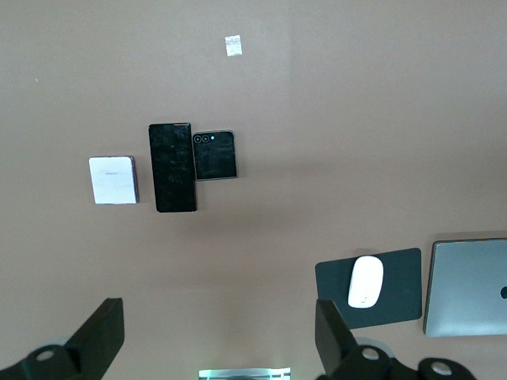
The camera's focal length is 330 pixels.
How far does the small black phone sit to either side of the jaws?
(A) left 3.5 cm (B) right 3.5 cm
Answer: A
How far are you from the slab? Measure from the fingertips.
(A) 42.7 cm (B) 22.4 cm (C) 81.4 cm (D) 11.7 cm
Answer: A
What forward advance puts the fingertips level with the small black phone?
(A) 41.0 cm (B) 18.9 cm
Answer: A
To get the small black phone straight ahead of the gripper, up or down in its camera view?
(A) down (B) up
Answer: B
